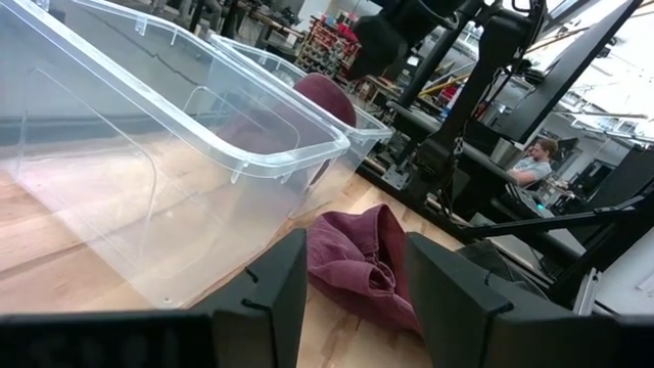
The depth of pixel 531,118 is 940mm.
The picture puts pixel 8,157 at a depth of 275mm.
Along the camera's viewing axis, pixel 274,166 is 195mm out.
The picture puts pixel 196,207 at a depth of 210mm.
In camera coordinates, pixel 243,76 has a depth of 402mm.
